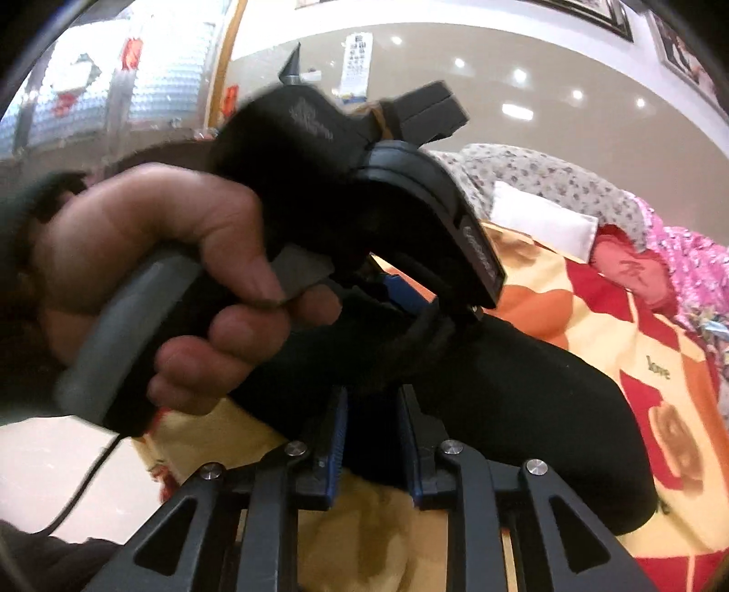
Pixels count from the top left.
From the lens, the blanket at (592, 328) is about 0.26m away.
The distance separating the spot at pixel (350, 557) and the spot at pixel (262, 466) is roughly 0.05m.
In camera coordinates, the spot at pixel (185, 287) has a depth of 0.07m.
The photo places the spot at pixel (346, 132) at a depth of 0.07m.
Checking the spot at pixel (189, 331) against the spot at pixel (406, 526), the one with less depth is the spot at pixel (189, 331).
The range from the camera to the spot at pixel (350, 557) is 0.08m.
